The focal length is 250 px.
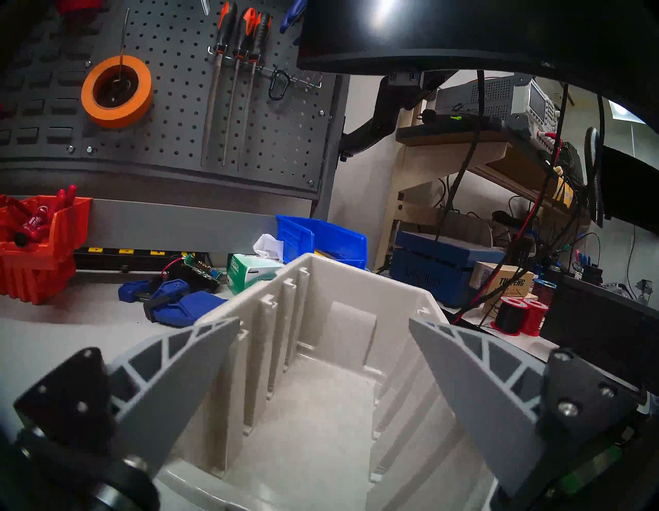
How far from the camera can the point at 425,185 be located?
0.821 meters

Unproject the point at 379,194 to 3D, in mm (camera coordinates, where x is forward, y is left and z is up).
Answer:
(790, -173, 190)

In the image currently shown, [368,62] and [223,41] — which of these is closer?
[368,62]

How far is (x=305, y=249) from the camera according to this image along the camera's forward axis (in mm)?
383

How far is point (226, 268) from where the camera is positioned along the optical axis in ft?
1.654

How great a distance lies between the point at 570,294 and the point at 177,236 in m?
0.738

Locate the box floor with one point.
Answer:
(320, 410)

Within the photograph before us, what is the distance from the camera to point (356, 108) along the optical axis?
59.5cm

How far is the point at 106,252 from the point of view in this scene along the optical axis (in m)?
0.427

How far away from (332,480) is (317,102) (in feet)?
1.971

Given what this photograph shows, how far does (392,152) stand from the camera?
77.0 centimetres

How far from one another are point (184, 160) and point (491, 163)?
0.780 m

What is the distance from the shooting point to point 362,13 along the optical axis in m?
0.265

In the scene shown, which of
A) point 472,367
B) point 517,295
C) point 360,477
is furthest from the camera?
point 517,295

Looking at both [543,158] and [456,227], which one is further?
[456,227]

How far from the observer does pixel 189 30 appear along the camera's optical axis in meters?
0.362

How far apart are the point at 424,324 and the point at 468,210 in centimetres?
109.9

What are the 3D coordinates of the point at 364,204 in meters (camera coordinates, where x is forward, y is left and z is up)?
(0.775, -0.121, 0.151)
